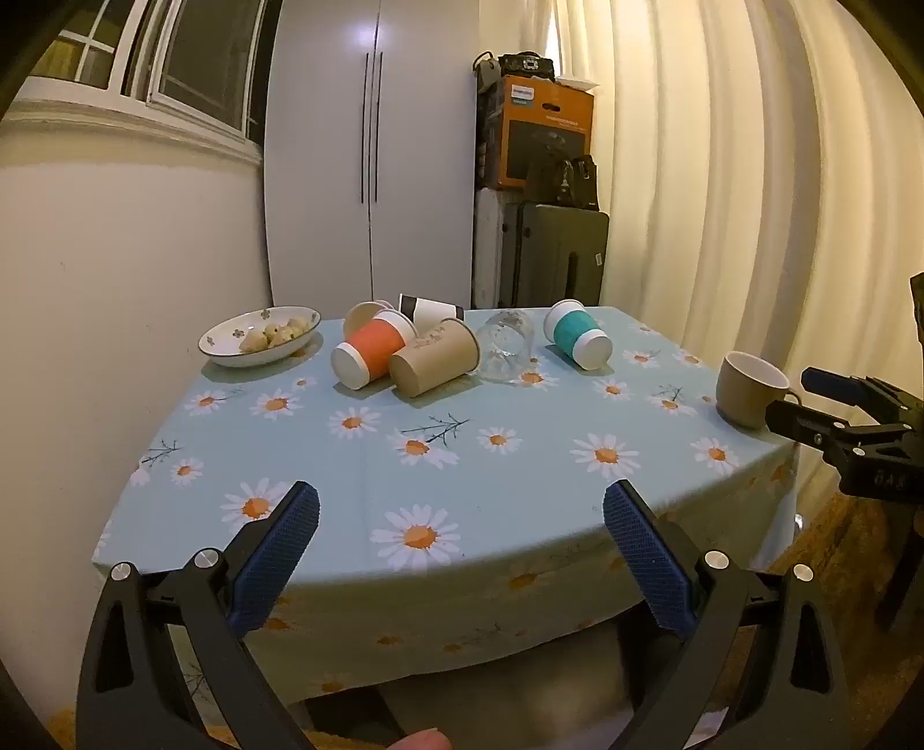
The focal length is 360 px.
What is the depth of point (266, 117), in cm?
110.0
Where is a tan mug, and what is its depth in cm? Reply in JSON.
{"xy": [749, 383], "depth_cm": 31.2}
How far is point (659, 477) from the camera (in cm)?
27.9
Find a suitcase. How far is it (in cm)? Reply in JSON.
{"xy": [553, 248], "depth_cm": 126.5}
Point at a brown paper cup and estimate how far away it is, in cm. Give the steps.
Pixel: (447, 352)
Opposite edges: (392, 378), (475, 337)
Size in pixels = sqrt((475 - 392)^2 + (378 - 337)^2) = 93 px
True size ≈ 10.3 cm
Depth = focal length * true size / size in pixels = 360 * 10.3 / 93 = 39.9 cm
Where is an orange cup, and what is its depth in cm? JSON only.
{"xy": [357, 360], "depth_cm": 37.1}
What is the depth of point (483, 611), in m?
0.251
